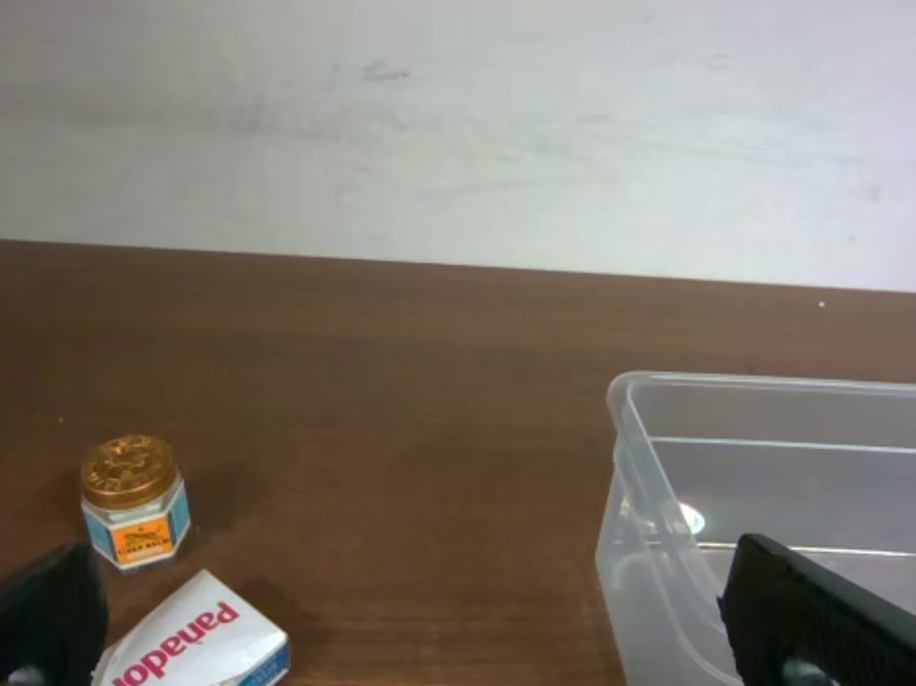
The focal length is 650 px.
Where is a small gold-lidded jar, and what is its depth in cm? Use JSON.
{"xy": [135, 509], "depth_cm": 27.2}
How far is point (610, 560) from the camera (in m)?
0.29
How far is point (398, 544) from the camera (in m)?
0.32
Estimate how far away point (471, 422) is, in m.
0.41
